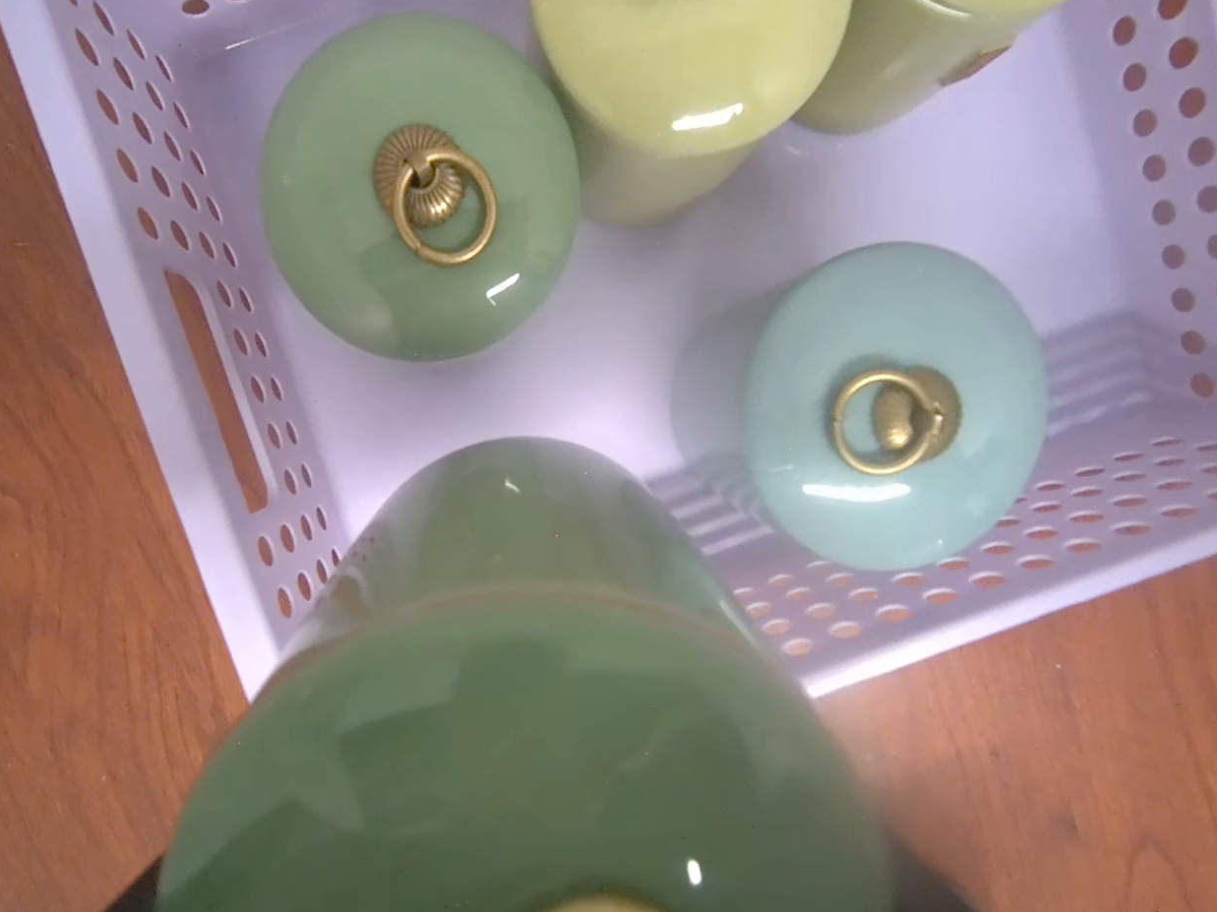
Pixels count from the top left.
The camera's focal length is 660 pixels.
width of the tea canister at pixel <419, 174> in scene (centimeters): 7.9
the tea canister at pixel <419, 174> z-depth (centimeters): 15.6
